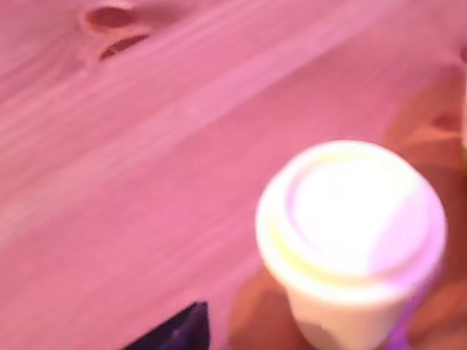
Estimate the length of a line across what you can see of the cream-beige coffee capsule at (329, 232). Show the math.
True span ≈ 3.5 cm
Opposite edges: (266, 187), (416, 294)
Span in pixels = √((416 - 266)² + (294 - 187)²) = 184 px
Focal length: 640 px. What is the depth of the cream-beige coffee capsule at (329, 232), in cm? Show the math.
Distance = focal length · true span / span in pixels = 640 · 3.5 / 184 = 12.2 cm
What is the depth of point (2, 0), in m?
0.228
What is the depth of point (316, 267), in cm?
11.3
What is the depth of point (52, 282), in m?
0.157
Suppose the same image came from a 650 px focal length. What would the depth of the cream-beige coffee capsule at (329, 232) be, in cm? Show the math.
Distance = focal length · true span / span in pixels = 650 · 3.5 / 184 = 12.4 cm
